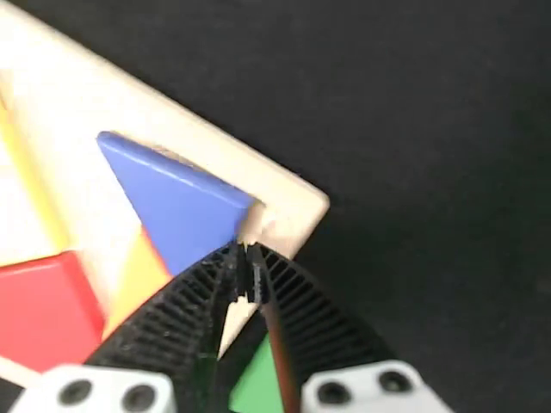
Q1. does point column 399, row 58 exceed 18 cm in distance from the camera
A1. no

Q2. How far does the camera sit from point column 496, row 266 (centimetres)?
A2. 14.1 cm

Q3. Find the distance between point column 312, row 83 and the camera. Measure in centimetres.
A3. 11.9 cm

Q4. How far back from the lens is point column 306, row 108 (centimetres)?
A4. 12.1 cm

Q5. i need the depth for point column 307, row 119
Measure in centimetres.
A5. 12.3 cm

Q6. What's the camera depth reading for point column 24, row 44 (centimetres)?
A6. 11.2 cm

